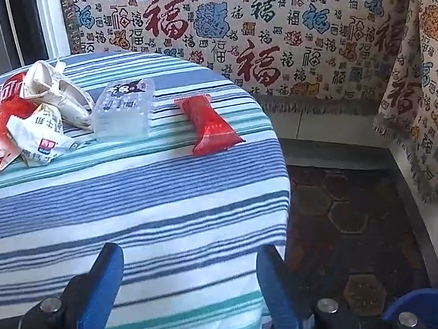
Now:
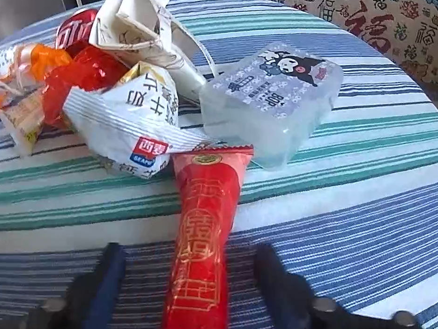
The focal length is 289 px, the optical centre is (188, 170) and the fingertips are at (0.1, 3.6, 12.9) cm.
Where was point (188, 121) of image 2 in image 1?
[73, 134]
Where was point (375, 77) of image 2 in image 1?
[210, 93]
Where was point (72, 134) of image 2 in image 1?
[8, 144]
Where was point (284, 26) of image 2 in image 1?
[154, 71]
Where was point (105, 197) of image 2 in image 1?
[21, 174]
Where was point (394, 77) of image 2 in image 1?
[225, 91]
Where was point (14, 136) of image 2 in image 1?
out of view
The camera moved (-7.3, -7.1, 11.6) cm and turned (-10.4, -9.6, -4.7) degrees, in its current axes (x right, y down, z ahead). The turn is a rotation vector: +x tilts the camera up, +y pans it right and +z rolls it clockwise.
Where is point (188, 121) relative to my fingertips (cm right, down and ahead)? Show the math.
Match in image 1: (73, 134)
Lens distortion: too large to triangulate
Depth ~ 18.4 cm
Right of the camera = (x - centre x) * depth / focal length = (188 - 188) * 18.4 / 289 = 0.0 cm
Down from the camera = (y - centre y) * depth / focal length = (121 - 170) * 18.4 / 289 = -3.1 cm
From the fingertips = (right, down, depth) - fingertips = (0.0, -3.1, 18.4) - (0.1, 3.6, 12.9) = (-0.1, -6.7, 5.5) cm
Between the fingers? no
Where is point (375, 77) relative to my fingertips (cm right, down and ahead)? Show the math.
Match in image 1: (210, 93)
Lens distortion: too large to triangulate
Depth ~ 20.5 cm
Right of the camera ~ 16.4 cm
Down from the camera ~ -8.1 cm
From the fingertips = (right, down, depth) - fingertips = (16.4, -8.1, 20.5) - (0.1, 3.6, 12.9) = (16.3, -11.7, 7.6) cm
Between the fingers? no
